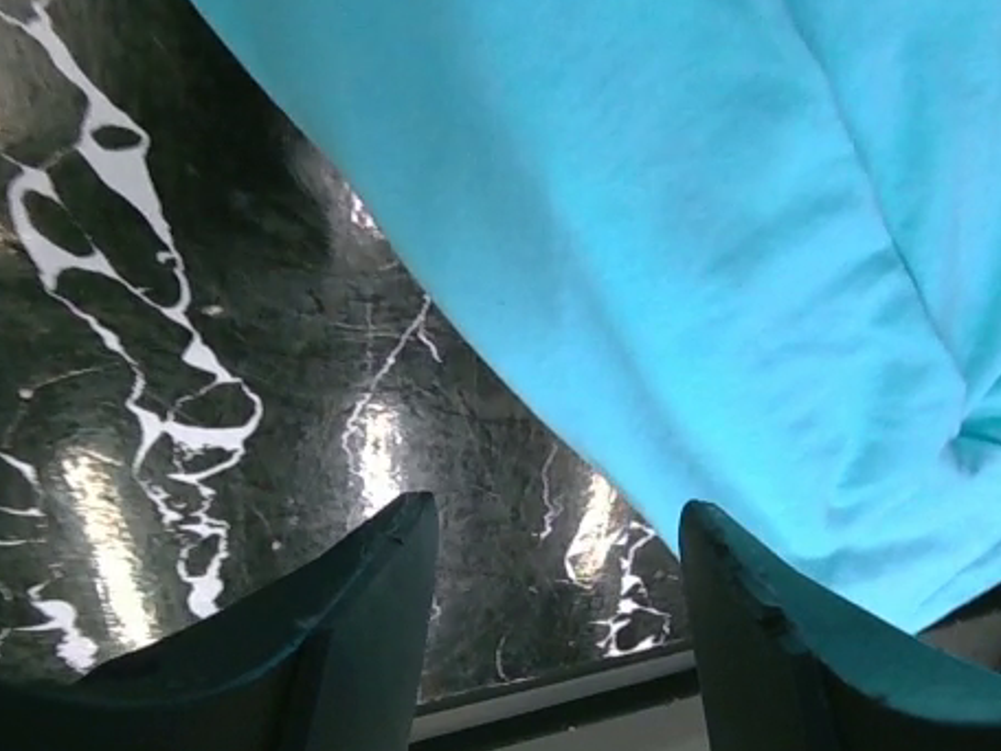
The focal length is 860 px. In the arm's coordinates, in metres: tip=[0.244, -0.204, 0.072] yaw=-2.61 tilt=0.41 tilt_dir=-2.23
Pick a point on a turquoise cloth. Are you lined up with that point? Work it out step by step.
Turquoise cloth: at (765, 161)
Spot straight below the gripper: (473, 346)
Offset right in the picture ≈ 0.065 m
Offset up in the picture ≈ 0.032 m
Picture right, in the arm's axes = (cos(yaw), sin(yaw)) = (cos(-2.61), sin(-2.61)) = (-0.862, -0.507)
Picture up, in the arm's axes = (-sin(yaw), cos(yaw)) = (0.507, -0.862)
Move = offset right × picture right + offset up × picture up = 0.065 × (-0.862, -0.507) + 0.032 × (0.507, -0.862) = (-0.040, -0.061) m
Goal = tip + move = (0.244, -0.204) + (-0.040, -0.061) = (0.204, -0.265) m
Length of the move = √((-0.040)² + (-0.061)²) = 0.073 m
Lined up (within 0.02 m)? 0.073 ≥ 0.02, so no
